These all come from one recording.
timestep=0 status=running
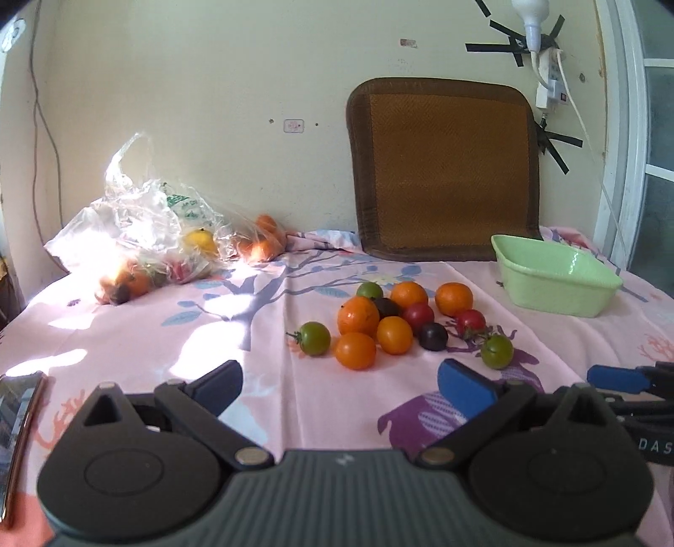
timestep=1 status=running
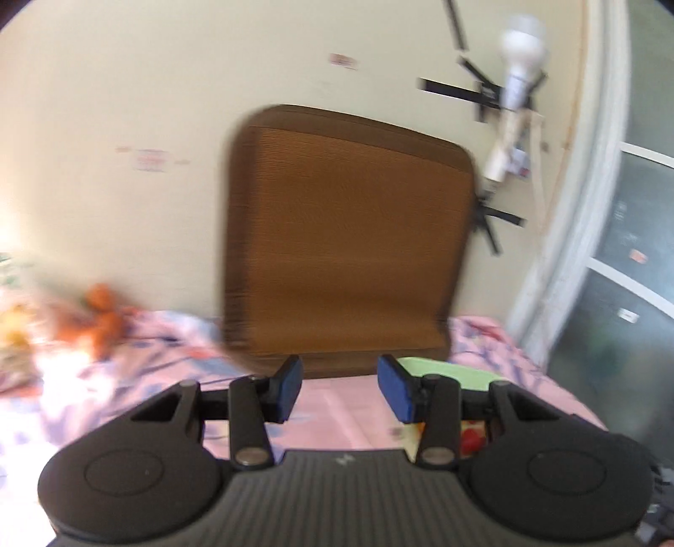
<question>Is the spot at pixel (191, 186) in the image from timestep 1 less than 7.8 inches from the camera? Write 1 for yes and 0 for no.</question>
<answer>0</answer>
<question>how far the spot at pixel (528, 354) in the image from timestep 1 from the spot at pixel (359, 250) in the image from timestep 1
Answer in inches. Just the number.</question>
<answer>19.9</answer>
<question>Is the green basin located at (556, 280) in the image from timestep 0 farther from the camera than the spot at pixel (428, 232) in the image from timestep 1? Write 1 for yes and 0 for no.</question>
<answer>0</answer>
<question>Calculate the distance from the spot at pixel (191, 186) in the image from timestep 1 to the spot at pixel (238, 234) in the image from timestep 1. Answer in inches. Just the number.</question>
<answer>3.2</answer>
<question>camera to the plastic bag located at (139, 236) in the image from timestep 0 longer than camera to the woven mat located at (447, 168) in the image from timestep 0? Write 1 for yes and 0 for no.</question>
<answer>0</answer>
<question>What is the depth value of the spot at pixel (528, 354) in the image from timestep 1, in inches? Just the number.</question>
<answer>25.1</answer>
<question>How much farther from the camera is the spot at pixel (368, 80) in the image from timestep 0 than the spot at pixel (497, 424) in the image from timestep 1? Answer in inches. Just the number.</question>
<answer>14.7</answer>
